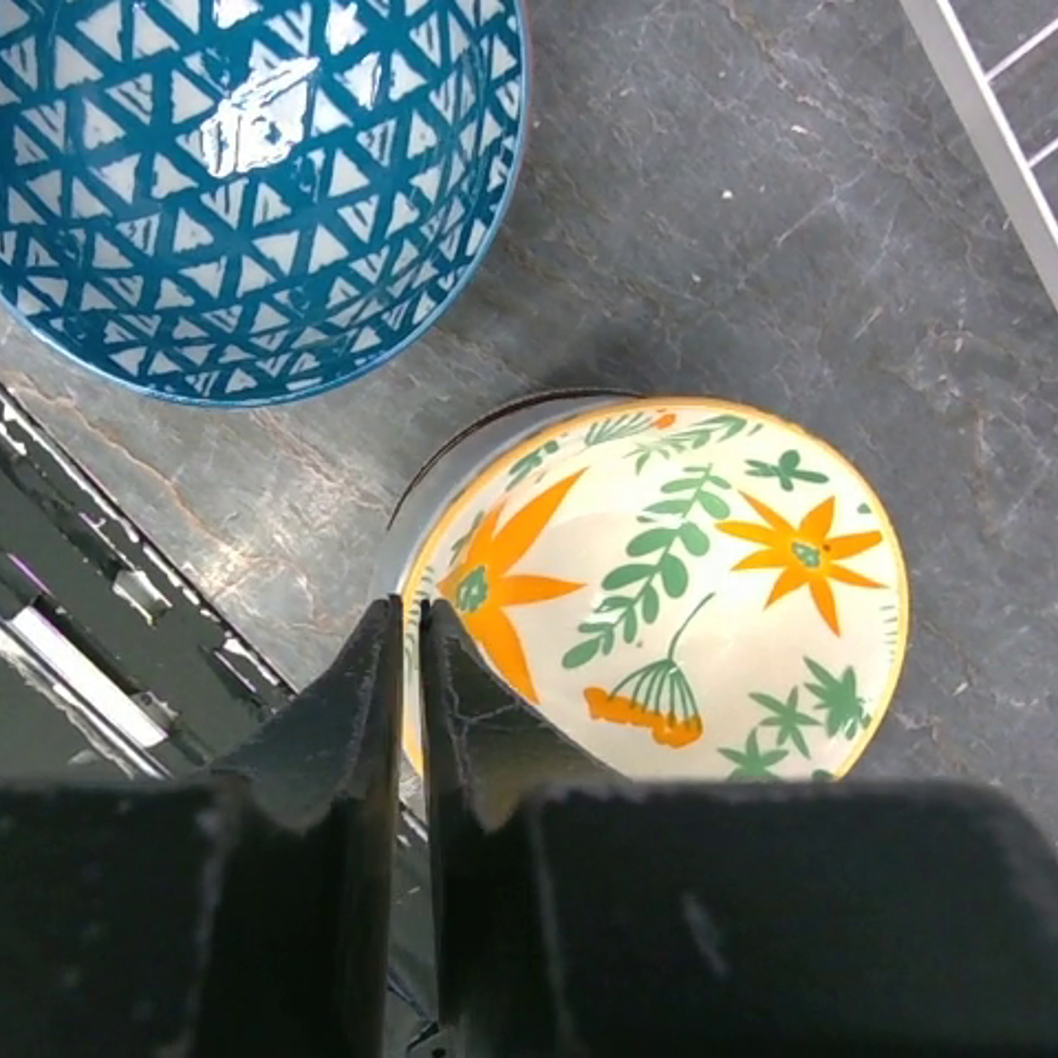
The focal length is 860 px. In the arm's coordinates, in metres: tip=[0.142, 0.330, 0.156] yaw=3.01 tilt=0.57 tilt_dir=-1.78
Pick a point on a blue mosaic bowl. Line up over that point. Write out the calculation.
Blue mosaic bowl: pixel (228, 199)
Going straight down, the gripper lands at: (403, 555)
Offset right in the picture: about -0.040 m
Offset up in the picture: about 0.073 m
Picture right, in the arm's axes = (cos(yaw), sin(yaw)) = (cos(3.01), sin(3.01)) = (-0.991, 0.131)
Picture up, in the arm's axes = (-sin(yaw), cos(yaw)) = (-0.131, -0.991)
Move = offset right * picture right + offset up * picture up = -0.040 * (-0.991, 0.131) + 0.073 * (-0.131, -0.991) = (0.030, -0.078) m
Target = tip + move = (0.142, 0.330) + (0.030, -0.078) = (0.172, 0.252) m
Length of the move = sqrt(0.030^2 + (-0.078)^2) = 0.084 m
Lined up already (within 0.02 m)? 0.084 >= 0.02, so no
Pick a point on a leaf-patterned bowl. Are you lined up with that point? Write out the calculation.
Leaf-patterned bowl: pixel (673, 571)
Going straight down, the gripper lands at: (403, 555)
Offset right in the picture: about 0.076 m
Offset up in the picture: about -0.022 m
Picture right, in the arm's axes = (cos(yaw), sin(yaw)) = (cos(3.01), sin(3.01)) = (-0.991, 0.131)
Picture up, in the arm's axes = (-sin(yaw), cos(yaw)) = (-0.131, -0.991)
Move = offset right * picture right + offset up * picture up = 0.076 * (-0.991, 0.131) + (-0.022) * (-0.131, -0.991) = (-0.072, 0.032) m
Target = tip + move = (0.142, 0.330) + (-0.072, 0.032) = (0.070, 0.362) m
Length of the move = sqrt((-0.072)^2 + 0.032^2) = 0.079 m
Lined up (within 0.02 m)? 0.079 >= 0.02, so no
